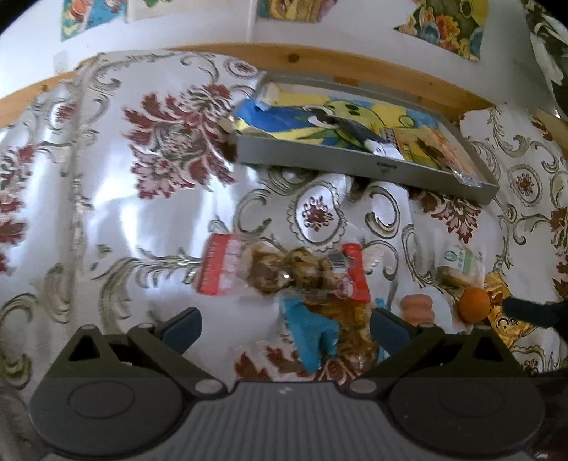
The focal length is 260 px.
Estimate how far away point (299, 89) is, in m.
0.422
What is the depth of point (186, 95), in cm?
28.3
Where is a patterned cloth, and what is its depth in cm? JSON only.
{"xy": [107, 199], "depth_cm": 18.3}
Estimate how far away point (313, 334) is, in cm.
19.0
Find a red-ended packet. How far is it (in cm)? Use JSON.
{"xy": [284, 271], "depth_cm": 21.0}
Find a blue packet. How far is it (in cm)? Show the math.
Location: (312, 332)
Edge pixels: (291, 336), (334, 319)
Size in pixels = sqrt((334 - 291)**2 + (336 - 319)**2) = 46 px
Physical size ~ 3.6 cm
Depth = focal length * physical size / size in pixels = 260 * 3.6 / 46 = 20.3 cm
